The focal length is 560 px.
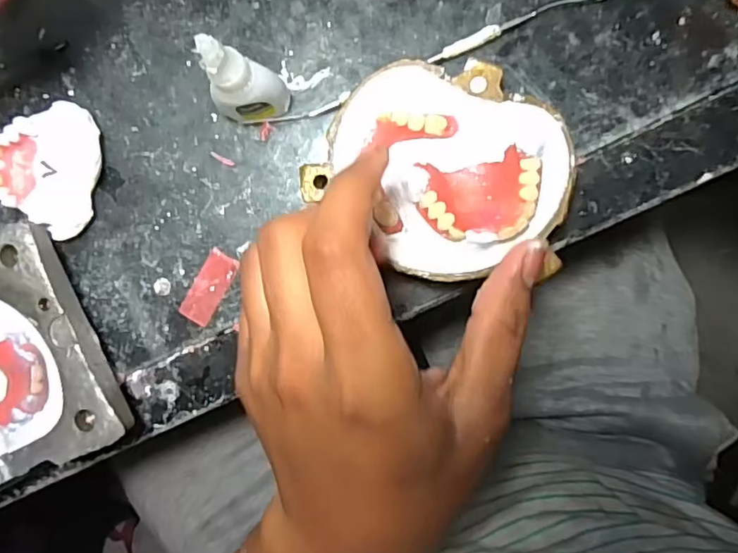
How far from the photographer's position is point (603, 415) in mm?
442

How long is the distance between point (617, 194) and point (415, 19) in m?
0.13

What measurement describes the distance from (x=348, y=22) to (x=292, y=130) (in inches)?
2.42

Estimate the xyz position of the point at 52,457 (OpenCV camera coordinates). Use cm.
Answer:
(-15.2, 8.7, 26.0)

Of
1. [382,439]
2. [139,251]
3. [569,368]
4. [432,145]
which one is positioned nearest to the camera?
[382,439]

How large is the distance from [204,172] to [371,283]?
15.9cm

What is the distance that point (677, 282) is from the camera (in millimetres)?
493

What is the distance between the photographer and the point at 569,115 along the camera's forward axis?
0.28 m

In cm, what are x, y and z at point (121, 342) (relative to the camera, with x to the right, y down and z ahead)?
(-13.6, 3.6, 29.8)

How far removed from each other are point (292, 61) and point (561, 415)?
1.038ft

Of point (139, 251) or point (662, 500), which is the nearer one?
point (139, 251)

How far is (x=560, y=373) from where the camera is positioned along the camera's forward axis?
1.462ft

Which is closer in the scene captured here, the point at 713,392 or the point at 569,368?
the point at 569,368

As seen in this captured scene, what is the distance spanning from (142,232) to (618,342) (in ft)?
1.19

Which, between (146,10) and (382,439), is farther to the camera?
(146,10)

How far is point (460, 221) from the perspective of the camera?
0.26 meters

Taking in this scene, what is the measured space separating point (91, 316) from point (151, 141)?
0.10 m

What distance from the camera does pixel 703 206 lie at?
3.200ft

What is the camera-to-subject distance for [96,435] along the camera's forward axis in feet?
0.85

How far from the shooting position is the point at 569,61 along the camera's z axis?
27.9cm

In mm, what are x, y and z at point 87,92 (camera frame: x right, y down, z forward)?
(-154, -101, 291)

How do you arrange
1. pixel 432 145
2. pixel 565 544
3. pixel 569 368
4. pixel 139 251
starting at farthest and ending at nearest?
pixel 569 368 > pixel 565 544 > pixel 139 251 > pixel 432 145

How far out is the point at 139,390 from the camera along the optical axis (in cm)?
30.1
